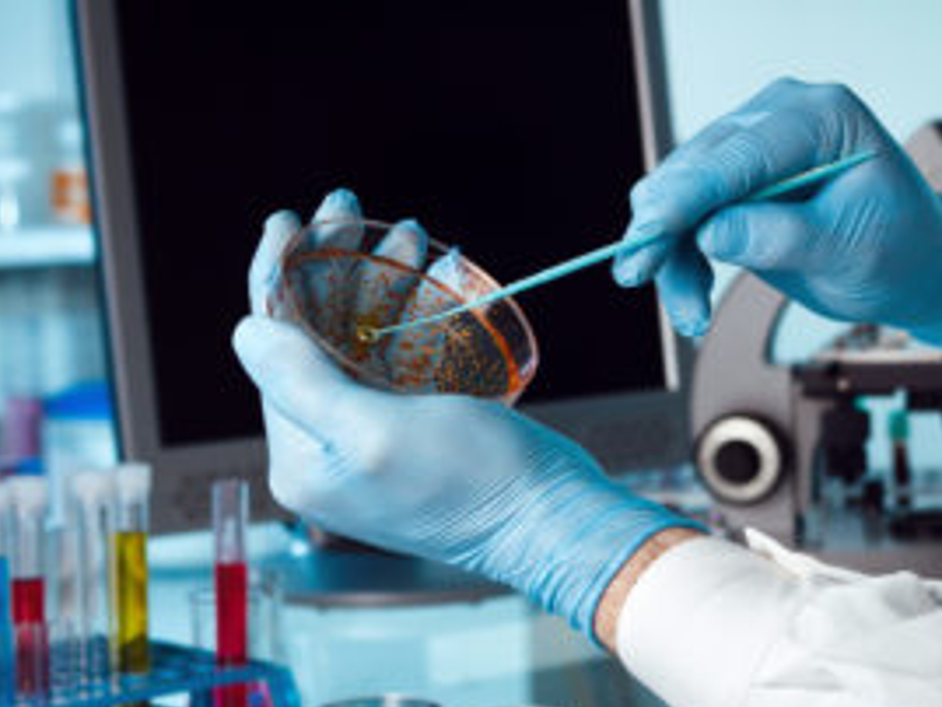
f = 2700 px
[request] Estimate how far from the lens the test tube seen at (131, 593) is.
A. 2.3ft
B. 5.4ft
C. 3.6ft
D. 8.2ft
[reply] C.
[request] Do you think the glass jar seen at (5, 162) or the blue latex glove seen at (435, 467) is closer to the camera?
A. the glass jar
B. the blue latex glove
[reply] B.
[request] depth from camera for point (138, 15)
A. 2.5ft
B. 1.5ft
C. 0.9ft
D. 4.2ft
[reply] D.
